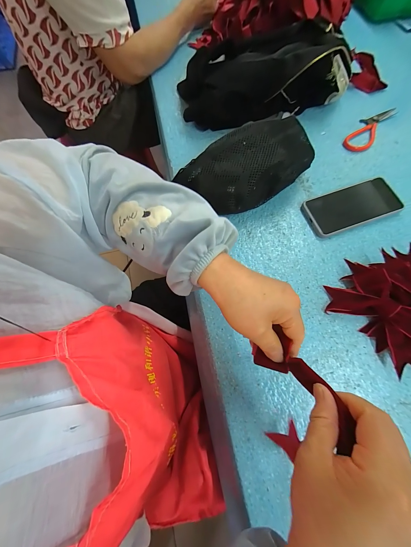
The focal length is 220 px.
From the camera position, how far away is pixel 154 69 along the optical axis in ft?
1.712

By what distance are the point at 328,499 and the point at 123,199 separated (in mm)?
290

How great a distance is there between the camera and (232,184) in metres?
0.342

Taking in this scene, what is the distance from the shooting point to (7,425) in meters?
0.144

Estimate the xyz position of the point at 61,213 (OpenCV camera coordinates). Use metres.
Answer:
(-0.144, -0.060, 0.222)

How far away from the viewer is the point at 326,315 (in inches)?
13.38

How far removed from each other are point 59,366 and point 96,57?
698mm

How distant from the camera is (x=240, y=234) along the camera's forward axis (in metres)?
0.391

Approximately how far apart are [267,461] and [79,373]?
25.9 cm

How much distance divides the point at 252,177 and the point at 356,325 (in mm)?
275

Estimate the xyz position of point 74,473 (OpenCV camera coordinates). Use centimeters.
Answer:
(-10.2, 15.6, 17.2)

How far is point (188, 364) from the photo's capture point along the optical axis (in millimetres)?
441

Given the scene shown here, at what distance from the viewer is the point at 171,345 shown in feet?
1.403

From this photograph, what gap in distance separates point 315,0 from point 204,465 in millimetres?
914

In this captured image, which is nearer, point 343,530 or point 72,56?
point 343,530

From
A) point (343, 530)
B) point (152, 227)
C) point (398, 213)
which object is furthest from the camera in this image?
point (398, 213)

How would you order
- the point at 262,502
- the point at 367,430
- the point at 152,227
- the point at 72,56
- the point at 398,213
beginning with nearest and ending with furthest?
1. the point at 367,430
2. the point at 152,227
3. the point at 262,502
4. the point at 398,213
5. the point at 72,56

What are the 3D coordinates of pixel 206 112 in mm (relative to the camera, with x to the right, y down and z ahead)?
(1, -326, 447)

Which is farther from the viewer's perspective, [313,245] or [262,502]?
[313,245]

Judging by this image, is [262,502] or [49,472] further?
[262,502]

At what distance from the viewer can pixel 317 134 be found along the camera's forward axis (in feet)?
1.523

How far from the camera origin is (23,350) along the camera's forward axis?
0.165 m

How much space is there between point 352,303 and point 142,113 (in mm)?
744
